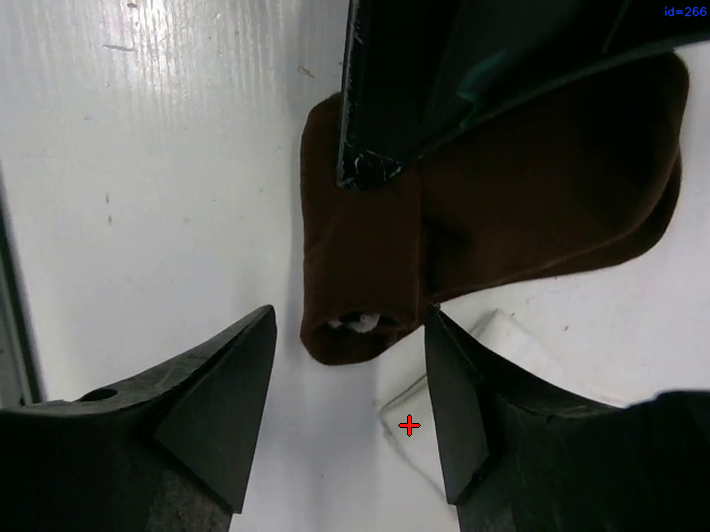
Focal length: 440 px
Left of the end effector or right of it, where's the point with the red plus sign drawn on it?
Right.
